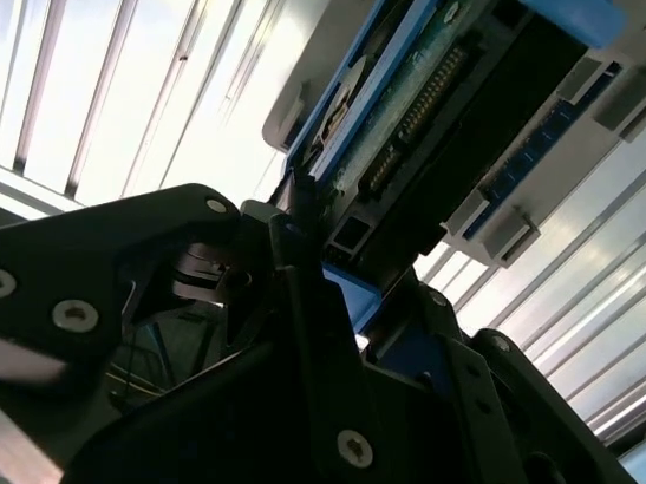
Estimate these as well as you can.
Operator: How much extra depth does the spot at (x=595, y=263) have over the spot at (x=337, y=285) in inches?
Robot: 10.7 in
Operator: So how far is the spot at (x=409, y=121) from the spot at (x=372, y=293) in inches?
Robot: 1.8 in
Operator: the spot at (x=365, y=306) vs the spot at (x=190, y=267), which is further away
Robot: The spot at (x=365, y=306)
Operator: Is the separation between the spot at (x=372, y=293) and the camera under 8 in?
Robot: Yep
